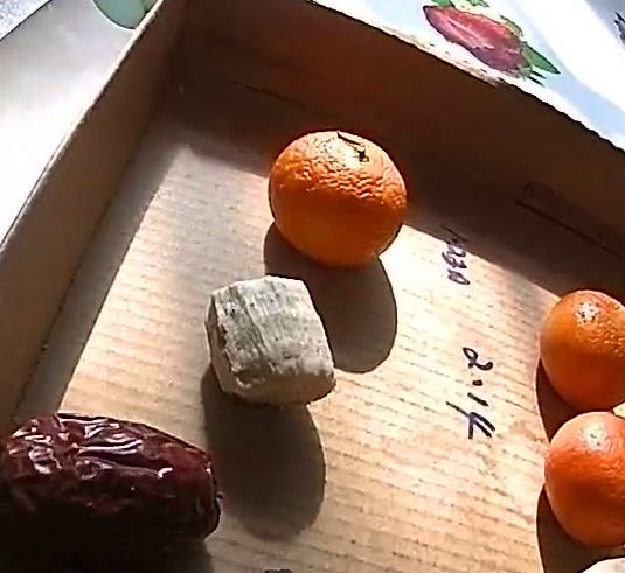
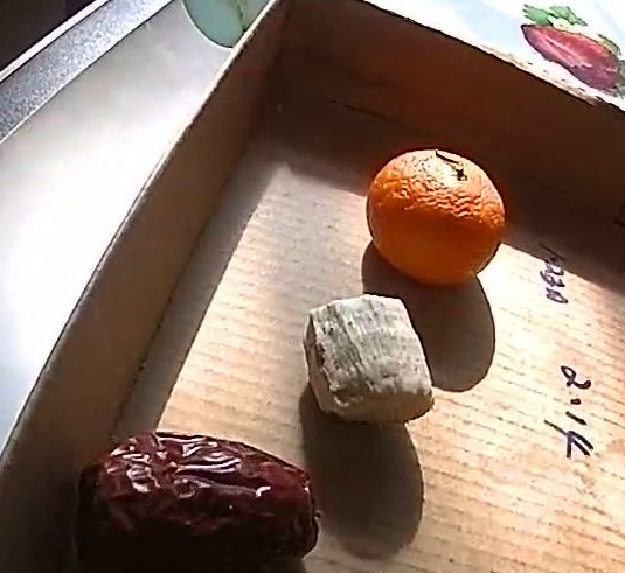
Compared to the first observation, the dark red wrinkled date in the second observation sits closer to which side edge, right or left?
right

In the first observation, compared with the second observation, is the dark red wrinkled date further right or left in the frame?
left

